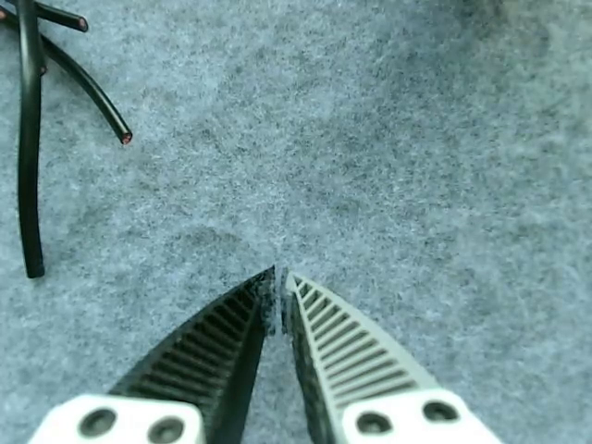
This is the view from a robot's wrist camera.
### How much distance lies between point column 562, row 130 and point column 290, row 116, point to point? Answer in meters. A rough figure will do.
Close to 0.09 meters.

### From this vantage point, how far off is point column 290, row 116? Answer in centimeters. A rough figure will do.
Close to 14 centimeters.

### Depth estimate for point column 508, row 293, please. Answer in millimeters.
It's about 133 millimeters away.

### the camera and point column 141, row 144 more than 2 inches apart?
Yes.

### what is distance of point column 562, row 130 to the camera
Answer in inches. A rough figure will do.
Maybe 5 inches.

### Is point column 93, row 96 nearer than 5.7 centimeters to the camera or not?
No.

